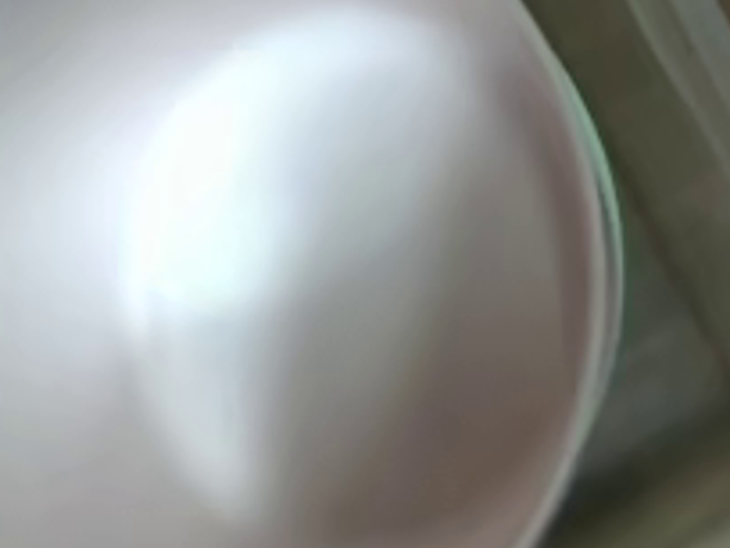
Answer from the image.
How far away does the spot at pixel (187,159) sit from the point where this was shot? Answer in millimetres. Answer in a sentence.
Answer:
Looking through the camera, the spot at pixel (187,159) is about 221 millimetres away.
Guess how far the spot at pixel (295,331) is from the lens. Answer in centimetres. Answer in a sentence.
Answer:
In this image, the depth of the spot at pixel (295,331) is roughly 22.7 centimetres.
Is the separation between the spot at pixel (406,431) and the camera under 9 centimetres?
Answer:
no
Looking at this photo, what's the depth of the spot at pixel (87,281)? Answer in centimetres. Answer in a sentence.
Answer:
In this image, the depth of the spot at pixel (87,281) is roughly 22.0 centimetres.
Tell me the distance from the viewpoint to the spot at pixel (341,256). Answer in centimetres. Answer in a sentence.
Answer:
Seen from the camera, the spot at pixel (341,256) lies at a depth of 22.3 centimetres.
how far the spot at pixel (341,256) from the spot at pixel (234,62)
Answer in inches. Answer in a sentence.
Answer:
As the crow flies, the spot at pixel (341,256) to the spot at pixel (234,62) is 1.6 inches.
